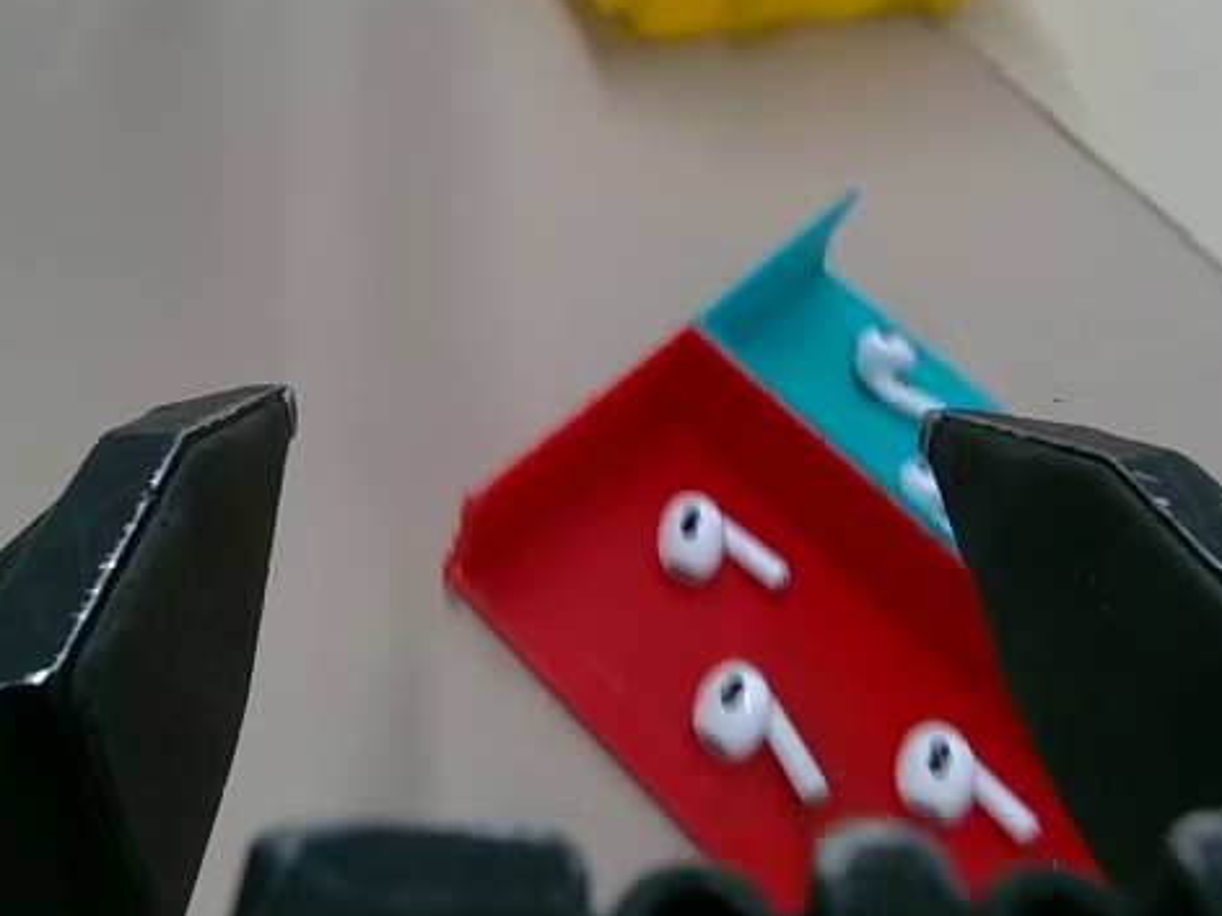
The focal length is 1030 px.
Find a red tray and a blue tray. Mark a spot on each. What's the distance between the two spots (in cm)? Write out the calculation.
Red tray: pixel (870, 647), depth ~ 22.7 cm
Blue tray: pixel (790, 323), depth ~ 28.1 cm
Offset across the image ~ 7.4 cm
Depth offset = 28.1 - 22.7 = 5.4 cm
Straight-line distance = sqrt(offset across the image**2 + depth offset**2) = sqrt(7.4**2 + 5.4**2) = 9.2 cm
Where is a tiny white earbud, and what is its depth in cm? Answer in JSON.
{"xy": [738, 712], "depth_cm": 20.4}
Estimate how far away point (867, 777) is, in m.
0.21
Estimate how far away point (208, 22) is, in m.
0.31
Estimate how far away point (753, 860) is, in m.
0.20
